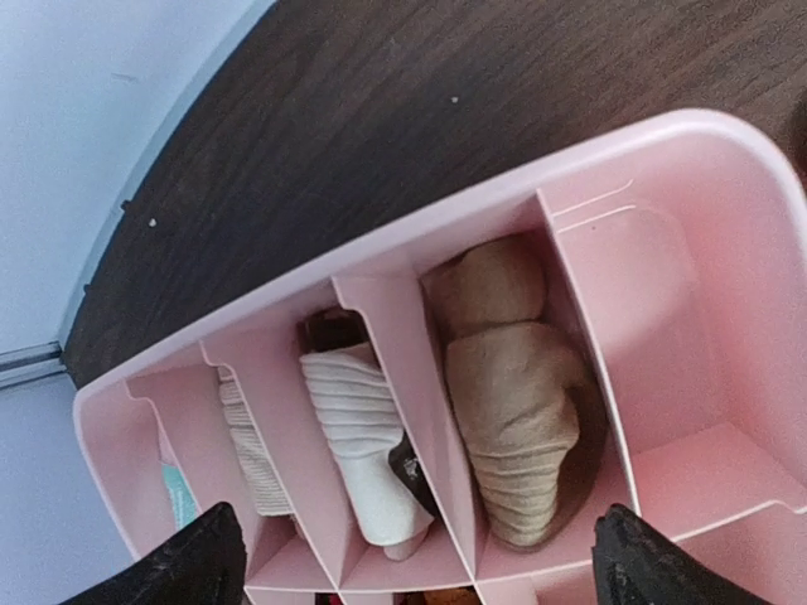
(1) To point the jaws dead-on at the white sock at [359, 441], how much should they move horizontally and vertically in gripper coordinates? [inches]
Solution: Left by 0.9 in and down by 0.9 in.
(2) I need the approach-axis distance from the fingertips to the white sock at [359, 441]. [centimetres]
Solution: 6.0 cm.
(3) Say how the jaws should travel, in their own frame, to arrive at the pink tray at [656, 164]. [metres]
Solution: Right by 0.060 m, up by 0.084 m and forward by 0.037 m.
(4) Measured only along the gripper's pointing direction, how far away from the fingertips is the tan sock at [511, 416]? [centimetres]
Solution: 4.9 cm.
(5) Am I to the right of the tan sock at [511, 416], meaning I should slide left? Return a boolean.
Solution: False
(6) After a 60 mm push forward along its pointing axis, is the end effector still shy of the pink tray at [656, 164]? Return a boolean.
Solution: False
